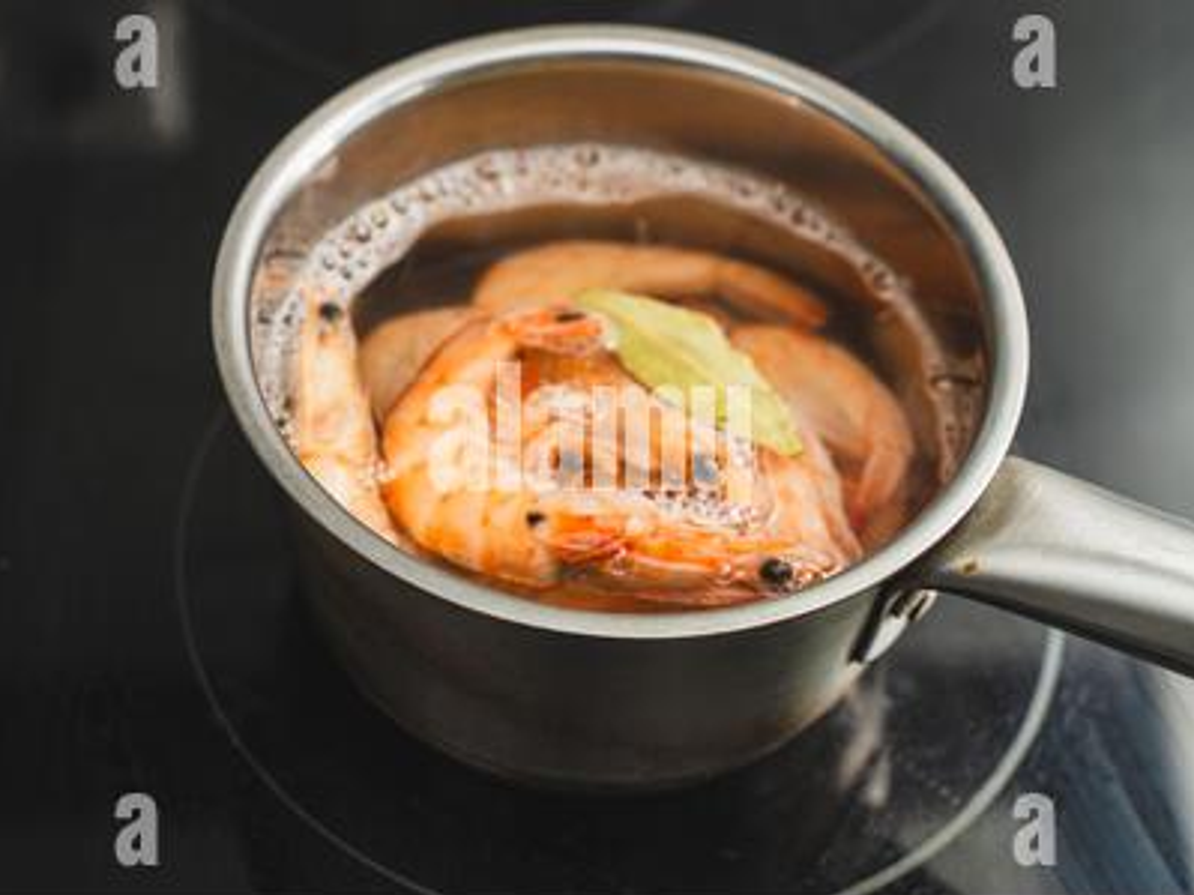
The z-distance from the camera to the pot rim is 22 inches.
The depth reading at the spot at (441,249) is 23 inches.
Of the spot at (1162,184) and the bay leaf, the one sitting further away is the spot at (1162,184).
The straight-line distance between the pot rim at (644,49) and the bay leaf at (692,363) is 3 inches.
